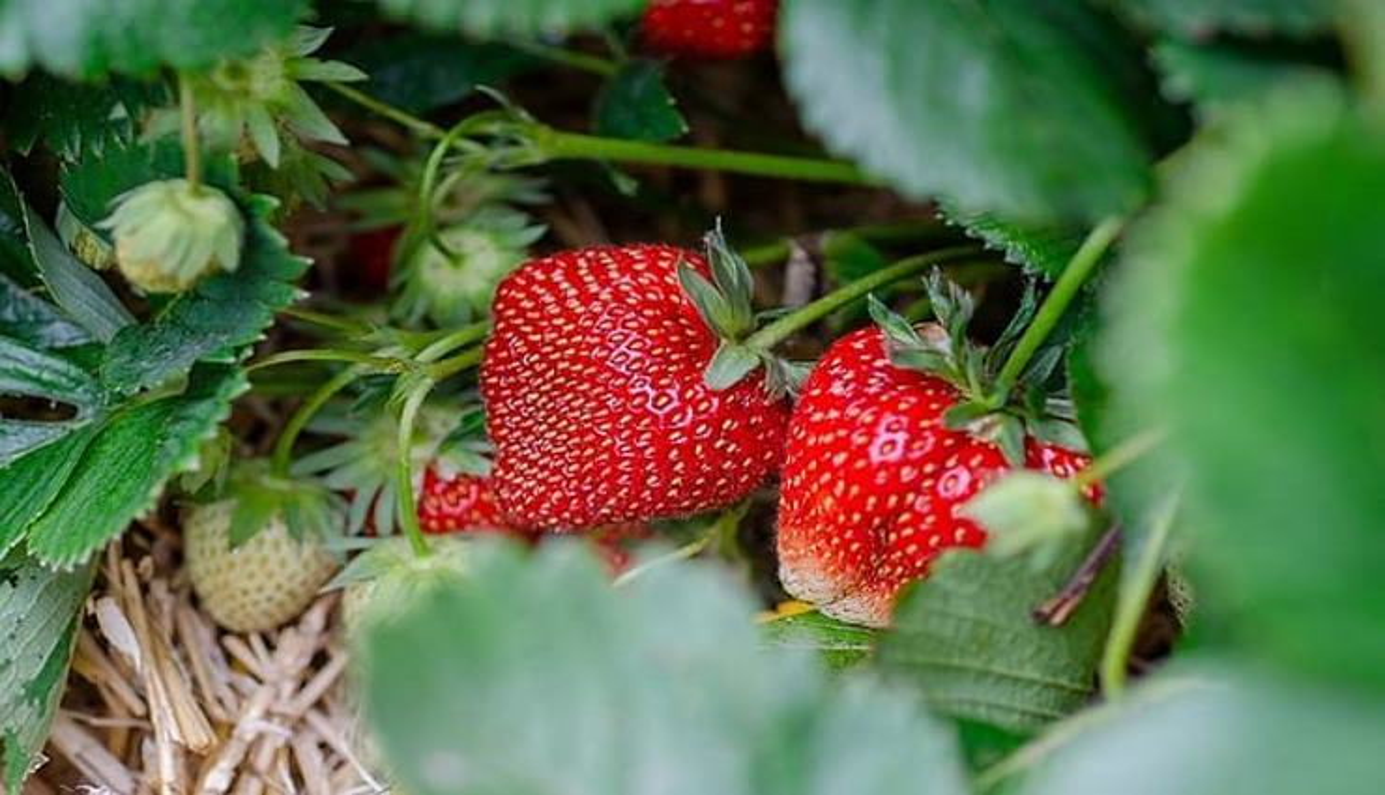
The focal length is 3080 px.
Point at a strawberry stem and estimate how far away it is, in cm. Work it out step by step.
Location: (635, 150)
Opposite edges: (328, 86), (874, 180)
Apparent size = √((874 − 328)² + (180 − 86)²) = 554 px
True size ≈ 8.1 cm
Distance = focal length × true size / apparent size = 3080 × 8.1 / 554 = 45.0 cm
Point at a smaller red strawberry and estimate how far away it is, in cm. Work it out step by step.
Location: (899, 461)
Opposite edges: (805, 599), (1022, 315)
Apparent size = √((1022 − 805)² + (599 − 315)²) = 357 px
True size ≈ 4.4 cm
Distance = focal length × true size / apparent size = 3080 × 4.4 / 357 = 38.0 cm
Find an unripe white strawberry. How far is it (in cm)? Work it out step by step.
Location: (251, 569)
Opposite edges: (184, 543), (317, 593)
Apparent size = √((317 − 184)² + (593 − 543)²) = 142 px
True size ≈ 2.0 cm
Distance = focal length × true size / apparent size = 3080 × 2.0 / 142 = 43.4 cm
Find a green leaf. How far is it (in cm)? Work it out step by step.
Location: (998, 638)
Opposite edges: (880, 642), (1105, 636)
Apparent size = √((1105 − 880)² + (642 − 636)²) = 225 px
True size ≈ 2.6 cm
Distance = focal length × true size / apparent size = 3080 × 2.6 / 225 = 35.6 cm
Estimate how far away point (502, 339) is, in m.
0.414
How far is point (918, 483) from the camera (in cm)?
37.3
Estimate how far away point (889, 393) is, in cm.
38.0
